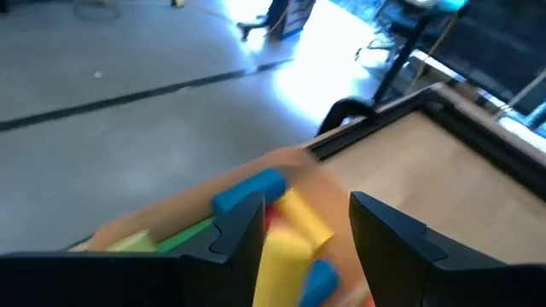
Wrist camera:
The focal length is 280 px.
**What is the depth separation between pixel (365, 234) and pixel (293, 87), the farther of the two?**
~2.05 metres.

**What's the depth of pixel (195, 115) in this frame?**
~1.64 metres.

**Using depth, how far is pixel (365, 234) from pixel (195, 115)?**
~1.66 metres.

